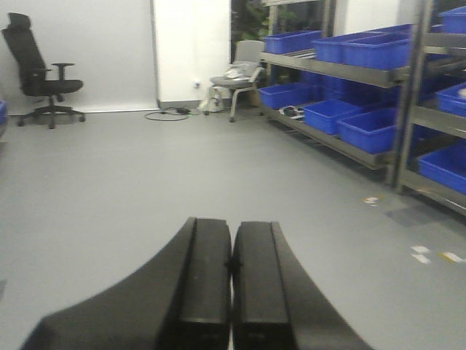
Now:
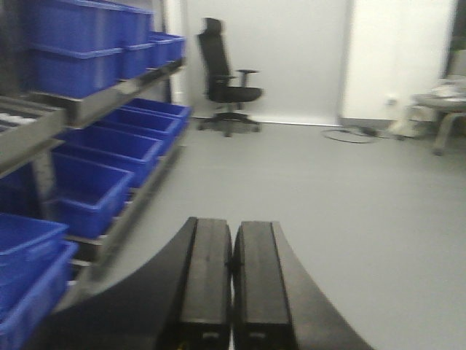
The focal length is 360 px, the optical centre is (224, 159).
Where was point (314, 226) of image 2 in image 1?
[330, 232]
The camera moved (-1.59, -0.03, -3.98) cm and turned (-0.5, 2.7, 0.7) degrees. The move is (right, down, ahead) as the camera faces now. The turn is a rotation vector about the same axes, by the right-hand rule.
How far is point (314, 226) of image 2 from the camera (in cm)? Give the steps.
Same point in image 1: (330, 232)
Lens distortion: small
With the camera's turn undone = (330, 232) rotated by (0.5, -2.7, -0.7) degrees = (312, 227)
Parallax in x = 312 - 314 = -2 px, too small to triangulate
Depth by eye ≈ 193.0 cm
